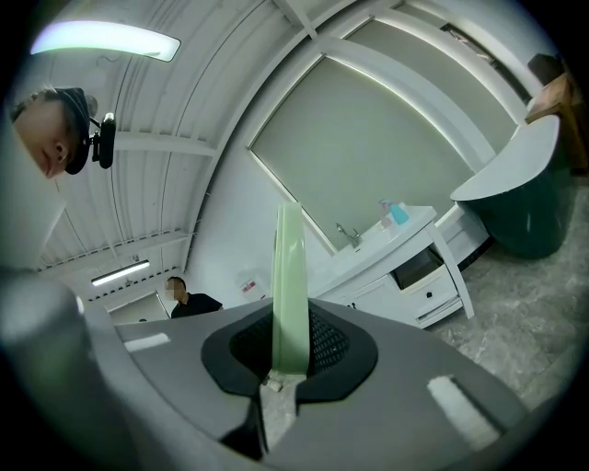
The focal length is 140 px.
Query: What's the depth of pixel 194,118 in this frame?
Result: Roughly 1.078 meters.
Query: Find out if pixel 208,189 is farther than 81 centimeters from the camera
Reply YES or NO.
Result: YES
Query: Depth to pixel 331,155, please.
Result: I'd estimate 1.220 meters.
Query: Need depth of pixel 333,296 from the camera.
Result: Somewhere near 0.823 meters.
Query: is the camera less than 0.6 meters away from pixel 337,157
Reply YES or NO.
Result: NO
